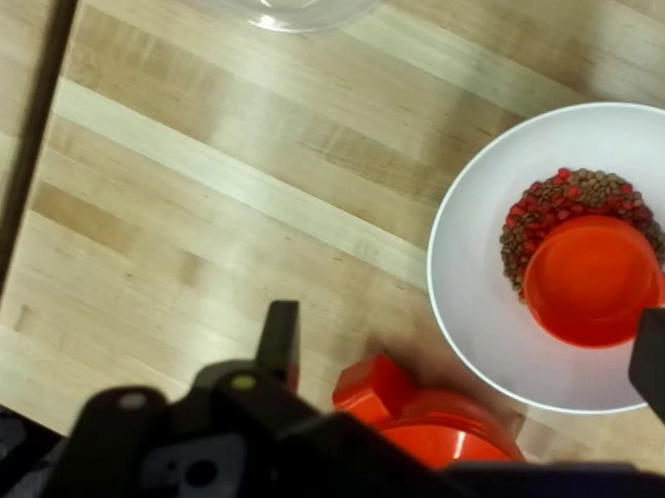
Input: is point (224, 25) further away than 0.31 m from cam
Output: yep
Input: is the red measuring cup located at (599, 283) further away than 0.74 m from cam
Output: nope
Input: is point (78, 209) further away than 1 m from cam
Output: nope
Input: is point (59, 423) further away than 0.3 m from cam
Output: yep
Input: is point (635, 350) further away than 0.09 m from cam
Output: yep
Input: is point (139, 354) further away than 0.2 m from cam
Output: yep
